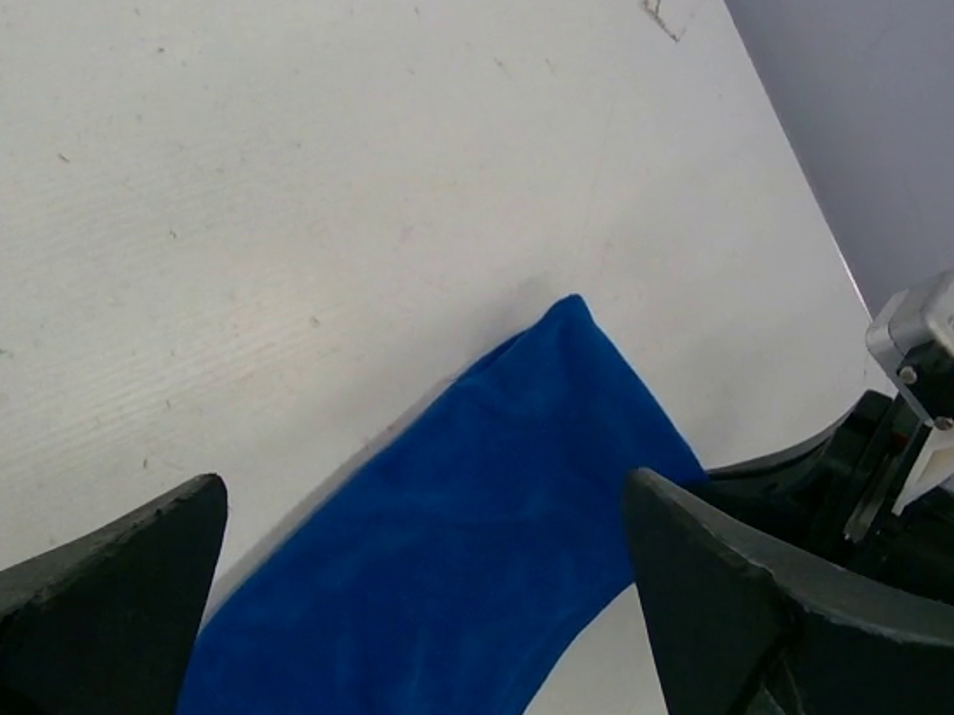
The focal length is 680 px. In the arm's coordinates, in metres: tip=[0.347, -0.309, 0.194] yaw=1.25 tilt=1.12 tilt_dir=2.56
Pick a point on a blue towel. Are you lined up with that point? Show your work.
Blue towel: at (399, 632)
Going straight down, the gripper lands at: (252, 498)
Gap right in the image ≈ 0.071 m
Gap up in the image ≈ -0.061 m
Image right, in the arm's axes = (cos(yaw), sin(yaw)) = (cos(1.25), sin(1.25)) = (0.315, 0.949)
Image up, in the arm's axes = (-sin(yaw), cos(yaw)) = (-0.949, 0.315)
Move = gap right * image right + gap up * image up = 0.071 * (0.315, 0.949) + (-0.061) * (-0.949, 0.315) = (0.080, 0.048) m
Goal = tip + move = (0.347, -0.309) + (0.080, 0.048) = (0.427, -0.261) m
Length of the move = sqrt(0.080^2 + 0.048^2) = 0.093 m
Lined up (within 0.02 m)? 0.093 >= 0.02, so no
